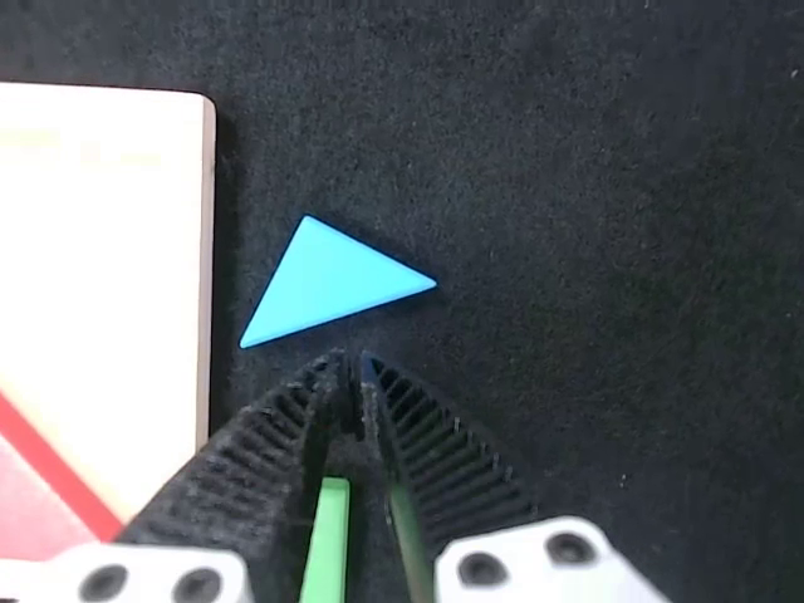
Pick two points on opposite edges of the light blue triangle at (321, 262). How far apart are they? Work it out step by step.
True size: about 2.5 cm
Endpoints: (306, 216), (339, 318)
Size in the image = sqrt((339 - 306)^2 + (318 - 216)^2) = 107 px
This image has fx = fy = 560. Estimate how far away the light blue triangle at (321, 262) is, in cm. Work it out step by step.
Distance = focal length * true size / size in the image = 560 * 2.5 / 107 = 13.1 cm
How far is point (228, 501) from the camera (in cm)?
8.9
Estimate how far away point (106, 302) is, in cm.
13.8
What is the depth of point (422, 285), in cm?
13.0
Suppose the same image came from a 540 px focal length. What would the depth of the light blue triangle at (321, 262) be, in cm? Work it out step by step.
Distance = focal length * true size / size in the image = 540 * 2.5 / 107 = 12.6 cm
